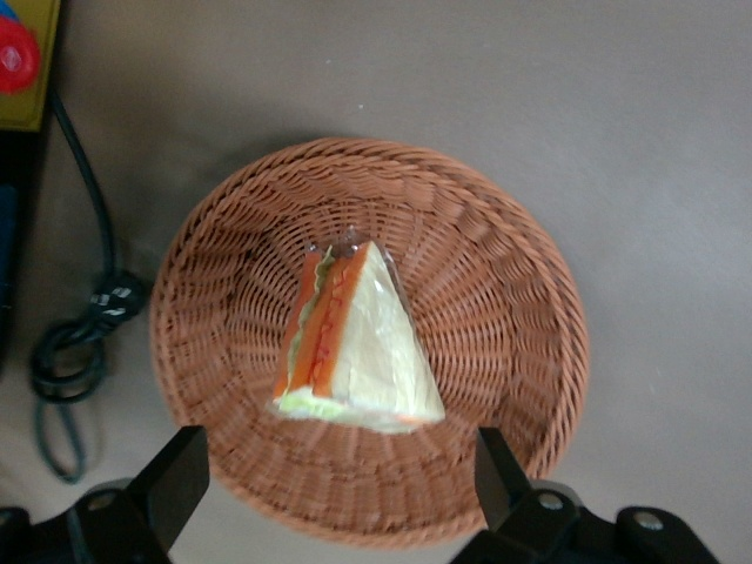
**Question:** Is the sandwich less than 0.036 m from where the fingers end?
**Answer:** no

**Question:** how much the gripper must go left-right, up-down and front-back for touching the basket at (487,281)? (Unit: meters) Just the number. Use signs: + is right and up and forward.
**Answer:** (0.09, 0.03, 0.16)

